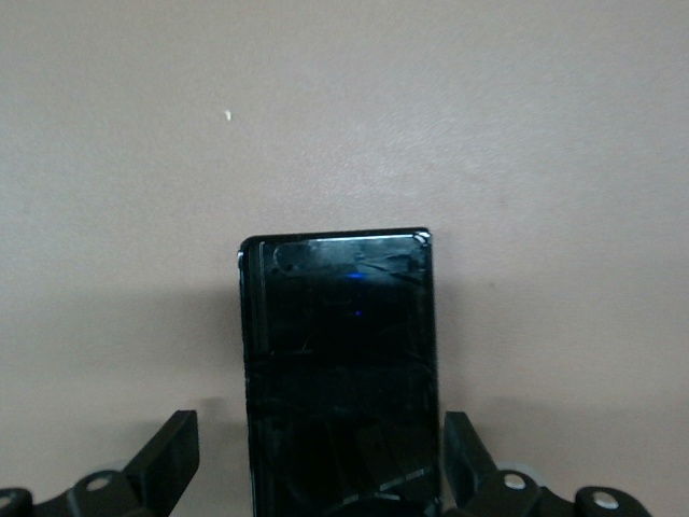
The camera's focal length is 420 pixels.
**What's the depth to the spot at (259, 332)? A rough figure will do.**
It's about 146 millimeters away.

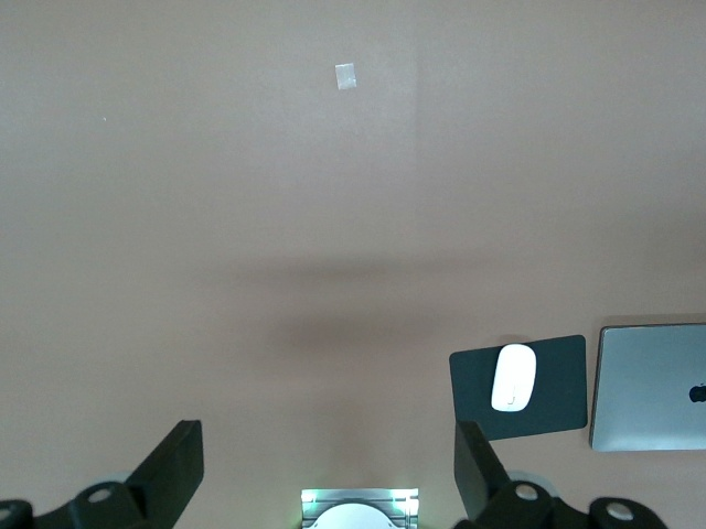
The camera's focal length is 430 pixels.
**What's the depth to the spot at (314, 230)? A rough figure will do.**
It's about 606 millimeters away.

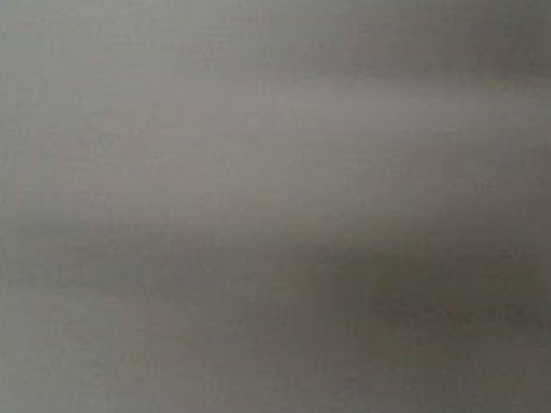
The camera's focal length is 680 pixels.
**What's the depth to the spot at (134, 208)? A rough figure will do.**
It's about 283 millimeters away.

